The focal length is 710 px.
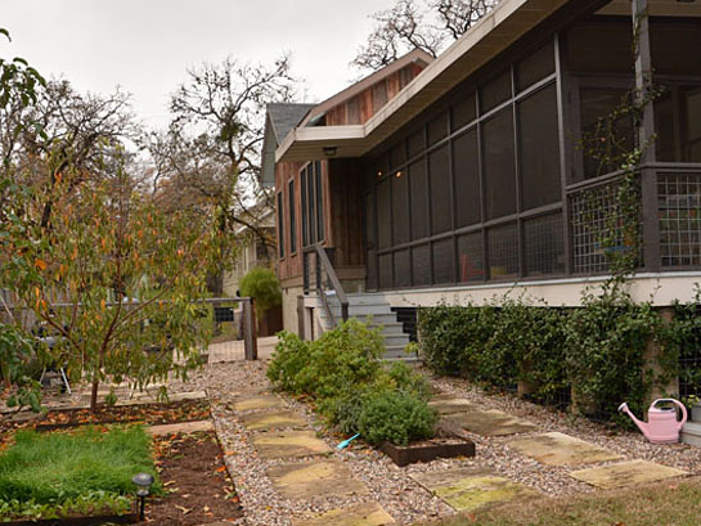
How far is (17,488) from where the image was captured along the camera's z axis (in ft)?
13.9

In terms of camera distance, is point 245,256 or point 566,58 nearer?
point 566,58

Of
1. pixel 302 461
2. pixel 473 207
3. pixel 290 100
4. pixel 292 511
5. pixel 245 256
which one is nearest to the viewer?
pixel 292 511

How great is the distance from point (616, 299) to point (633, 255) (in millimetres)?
375

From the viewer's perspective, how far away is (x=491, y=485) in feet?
14.7

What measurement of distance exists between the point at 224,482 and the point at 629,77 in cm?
529

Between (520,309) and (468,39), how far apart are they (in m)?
3.05

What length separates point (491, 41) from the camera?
7734 millimetres

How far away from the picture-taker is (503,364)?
7582 millimetres

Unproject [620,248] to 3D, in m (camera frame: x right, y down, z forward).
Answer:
(2.24, -0.12, 5.93)

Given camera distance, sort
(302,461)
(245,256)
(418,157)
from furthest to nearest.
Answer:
1. (245,256)
2. (418,157)
3. (302,461)

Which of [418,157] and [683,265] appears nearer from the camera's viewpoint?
[683,265]

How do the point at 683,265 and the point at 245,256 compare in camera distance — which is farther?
the point at 245,256

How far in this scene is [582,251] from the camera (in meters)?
6.63

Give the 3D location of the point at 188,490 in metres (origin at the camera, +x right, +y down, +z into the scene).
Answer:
(-1.08, 1.51, 4.65)

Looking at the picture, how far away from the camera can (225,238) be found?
7.85 metres

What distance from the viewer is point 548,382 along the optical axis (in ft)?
22.0

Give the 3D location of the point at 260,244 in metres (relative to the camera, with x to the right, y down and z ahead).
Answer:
(-3.91, -0.77, 30.74)

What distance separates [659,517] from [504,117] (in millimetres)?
5420

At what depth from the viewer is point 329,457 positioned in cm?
540

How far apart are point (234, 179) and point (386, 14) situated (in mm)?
9183

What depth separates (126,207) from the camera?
770 centimetres

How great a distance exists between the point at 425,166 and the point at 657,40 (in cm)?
404
